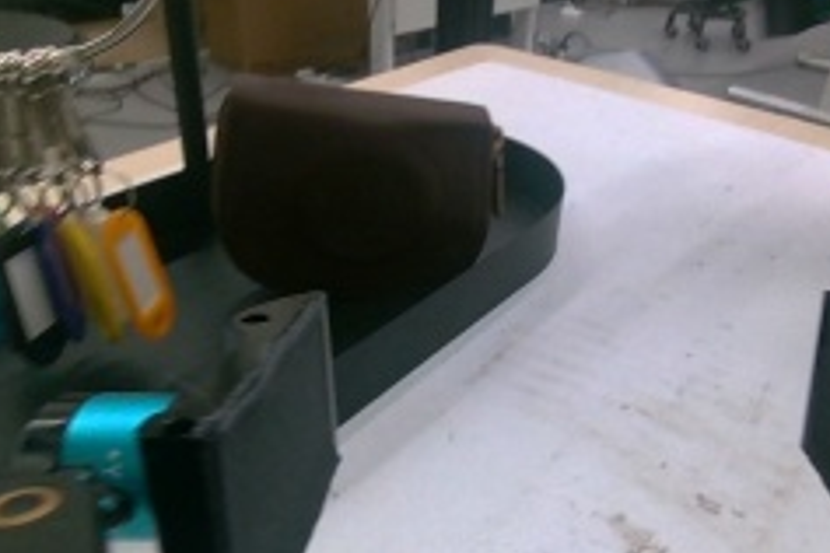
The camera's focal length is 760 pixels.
Judging by eye, the brown pouch seen at x=358, y=190 is 291 millimeters from the camera.
Edge to edge, the brown pouch seen at x=358, y=190 spans 108 millimeters.
